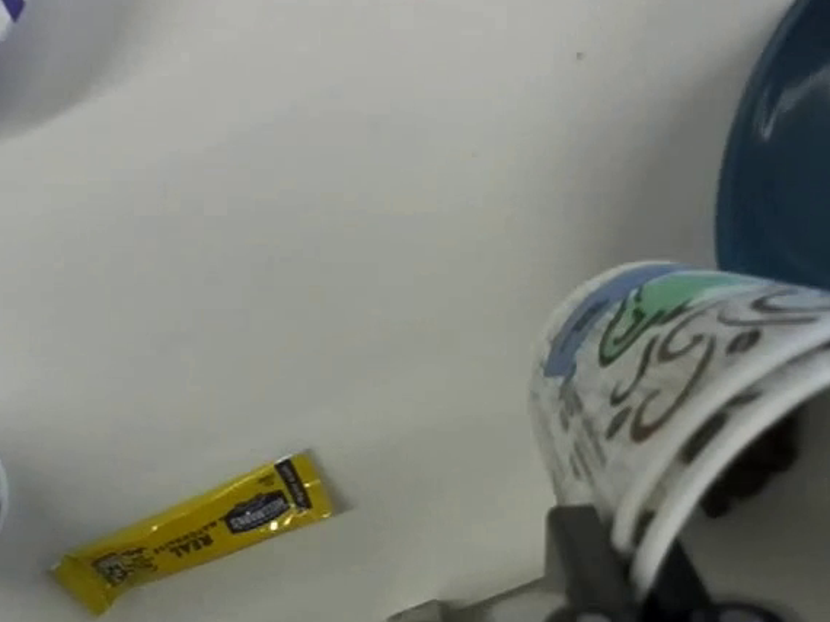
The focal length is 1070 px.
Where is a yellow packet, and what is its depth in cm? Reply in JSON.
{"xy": [274, 500], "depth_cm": 40.7}
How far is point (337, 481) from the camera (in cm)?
41.3
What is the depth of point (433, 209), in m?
0.360
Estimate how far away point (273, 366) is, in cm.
38.5
